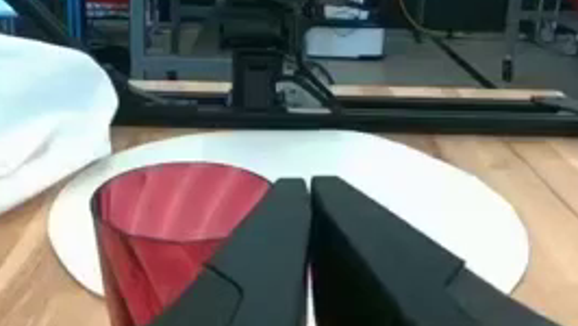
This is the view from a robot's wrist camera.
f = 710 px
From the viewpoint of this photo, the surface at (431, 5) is 479.2 cm away.
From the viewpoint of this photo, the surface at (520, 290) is 49.3 cm away.
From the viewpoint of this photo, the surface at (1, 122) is 64.1 cm away.
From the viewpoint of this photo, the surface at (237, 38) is 73.0 cm away.
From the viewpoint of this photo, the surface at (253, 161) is 67.3 cm away.
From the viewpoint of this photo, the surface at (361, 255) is 8.0 cm away.
